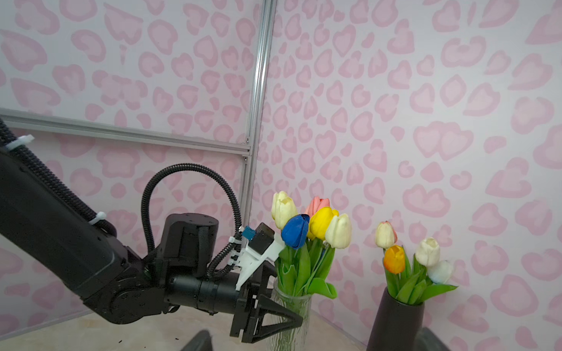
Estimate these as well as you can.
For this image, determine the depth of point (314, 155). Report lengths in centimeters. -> 76.4 cm
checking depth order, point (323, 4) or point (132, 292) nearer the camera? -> Point (132, 292)
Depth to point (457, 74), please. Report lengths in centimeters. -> 51.5 cm
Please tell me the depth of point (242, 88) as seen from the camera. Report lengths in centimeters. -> 89.6 cm
